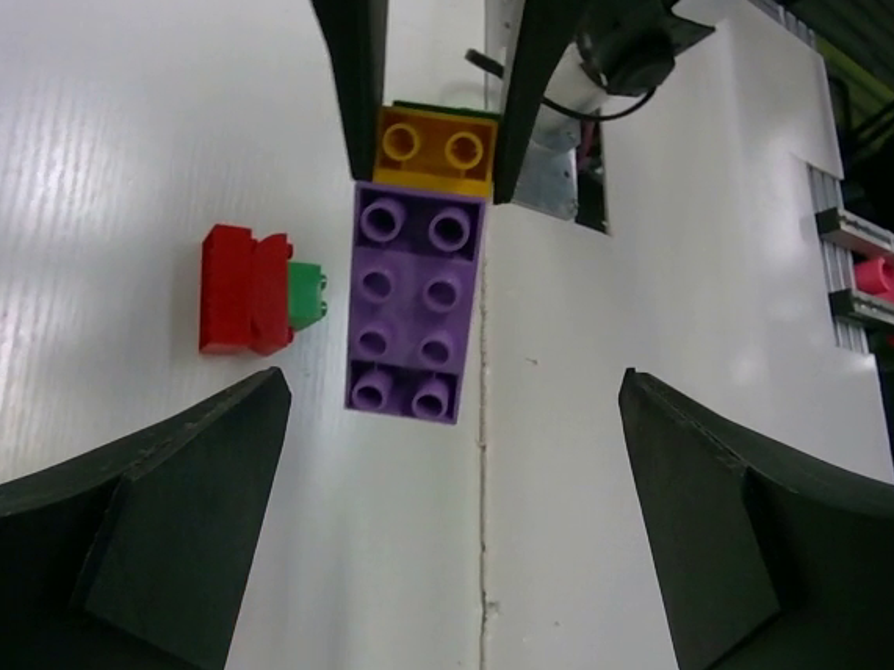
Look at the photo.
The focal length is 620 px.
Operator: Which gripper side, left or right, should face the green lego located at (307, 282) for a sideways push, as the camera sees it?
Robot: left
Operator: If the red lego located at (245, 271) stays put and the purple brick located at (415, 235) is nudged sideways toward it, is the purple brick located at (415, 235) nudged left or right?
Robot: left
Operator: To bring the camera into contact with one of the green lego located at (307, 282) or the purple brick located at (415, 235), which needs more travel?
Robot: the green lego
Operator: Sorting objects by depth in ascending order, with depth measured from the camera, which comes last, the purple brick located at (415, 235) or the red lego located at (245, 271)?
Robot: the red lego
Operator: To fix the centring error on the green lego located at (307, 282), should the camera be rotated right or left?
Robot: left
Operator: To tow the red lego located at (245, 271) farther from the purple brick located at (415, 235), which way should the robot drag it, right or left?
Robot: left
